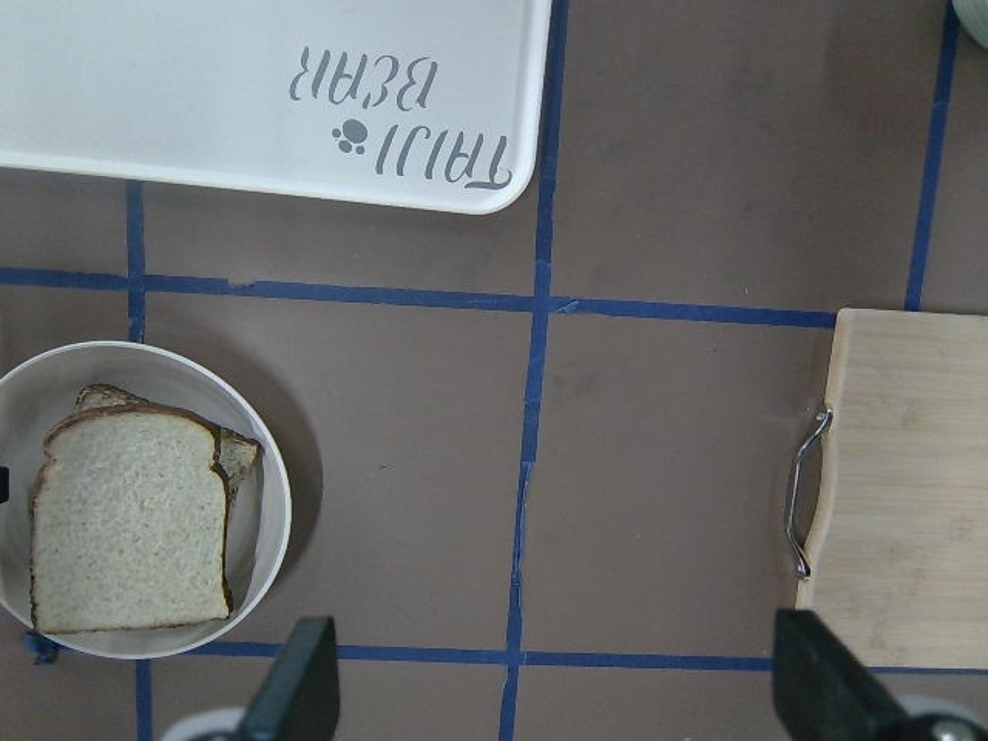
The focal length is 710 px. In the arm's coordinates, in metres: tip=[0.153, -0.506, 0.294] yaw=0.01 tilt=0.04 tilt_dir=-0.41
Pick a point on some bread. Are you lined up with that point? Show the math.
Bread: pixel (131, 494)
Spot straight below the gripper: (499, 411)
Gap right in the picture: about -0.212 m
Gap up in the picture: about -0.035 m
Picture right, in the arm's axes = (cos(yaw), sin(yaw)) = (cos(0.01), sin(0.01)) = (1.000, 0.010)
Picture up, in the arm's axes = (-sin(yaw), cos(yaw)) = (-0.010, 1.000)
Move = gap right * picture right + gap up * picture up = -0.212 * (1.000, 0.010) + (-0.035) * (-0.010, 1.000) = (-0.212, -0.037) m
Goal = tip + move = (0.153, -0.506) + (-0.212, -0.037) = (-0.059, -0.543) m
Length of the move = sqrt((-0.212)^2 + (-0.037)^2) = 0.215 m
Lined up (within 0.02 m)? 0.215 >= 0.02, so no
